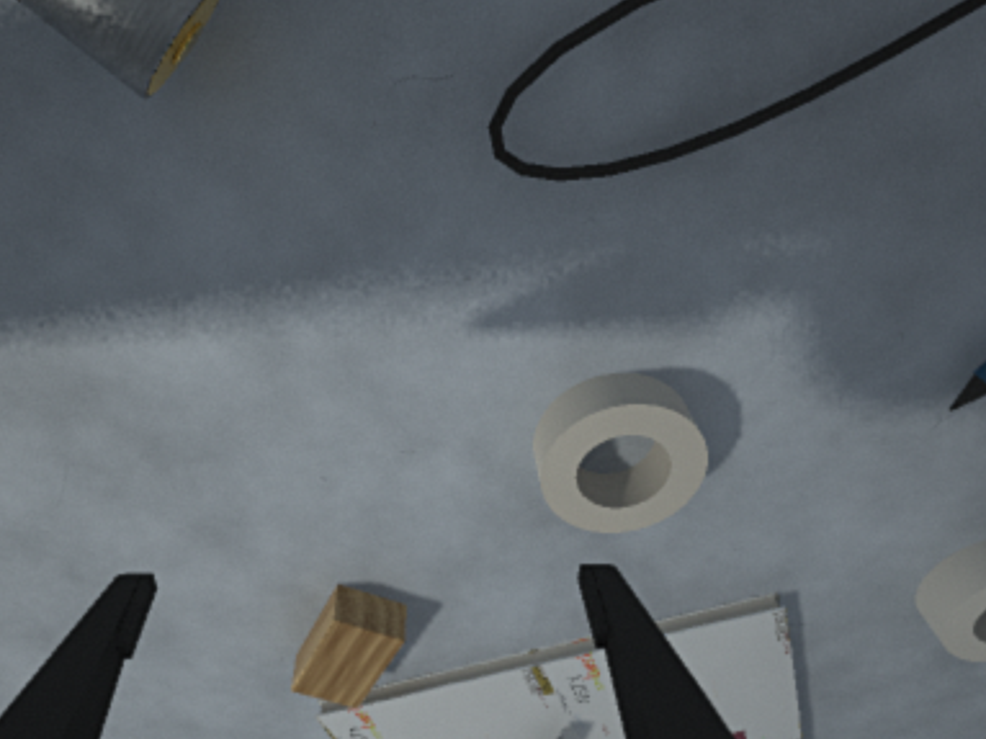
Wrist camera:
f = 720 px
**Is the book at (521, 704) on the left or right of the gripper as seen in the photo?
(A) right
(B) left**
(A)

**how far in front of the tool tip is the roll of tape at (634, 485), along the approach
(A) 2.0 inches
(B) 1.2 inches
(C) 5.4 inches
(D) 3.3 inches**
(D)

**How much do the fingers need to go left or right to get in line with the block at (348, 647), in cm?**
left: 1.6 centimeters

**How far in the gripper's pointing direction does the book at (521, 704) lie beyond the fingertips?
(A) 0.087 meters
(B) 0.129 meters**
(A)

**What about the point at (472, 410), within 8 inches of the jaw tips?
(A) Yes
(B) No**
(A)

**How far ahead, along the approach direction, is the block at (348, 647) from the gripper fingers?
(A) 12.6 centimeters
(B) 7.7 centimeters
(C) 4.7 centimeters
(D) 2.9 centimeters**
(B)

